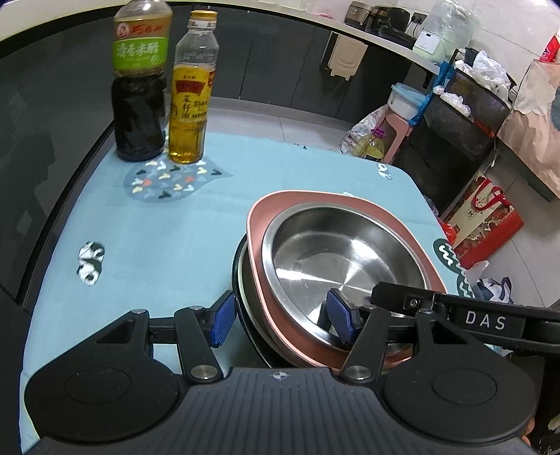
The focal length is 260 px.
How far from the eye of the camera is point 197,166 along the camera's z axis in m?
0.37

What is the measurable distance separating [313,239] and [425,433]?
0.17 metres

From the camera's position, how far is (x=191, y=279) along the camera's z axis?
0.827 ft

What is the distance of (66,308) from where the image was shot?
0.615ft

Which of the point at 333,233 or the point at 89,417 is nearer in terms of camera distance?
the point at 89,417

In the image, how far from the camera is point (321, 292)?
0.587 feet

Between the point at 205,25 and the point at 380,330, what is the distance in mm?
334

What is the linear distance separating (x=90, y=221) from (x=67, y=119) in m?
0.27

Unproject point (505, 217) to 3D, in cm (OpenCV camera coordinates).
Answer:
(92.0, -7.0, 77.3)

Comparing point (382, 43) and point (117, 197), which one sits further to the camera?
point (382, 43)

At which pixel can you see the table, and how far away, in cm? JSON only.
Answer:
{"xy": [168, 237], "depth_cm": 27.6}

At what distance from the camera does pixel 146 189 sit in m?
0.31

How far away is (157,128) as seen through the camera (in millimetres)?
325

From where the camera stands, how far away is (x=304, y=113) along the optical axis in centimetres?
169.0

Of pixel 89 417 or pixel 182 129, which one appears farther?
pixel 182 129

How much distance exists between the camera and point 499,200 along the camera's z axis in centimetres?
80.1

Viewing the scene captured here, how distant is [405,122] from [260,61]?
3.059 feet

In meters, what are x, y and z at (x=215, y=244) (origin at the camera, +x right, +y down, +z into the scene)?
(-0.072, 0.010, 0.288)
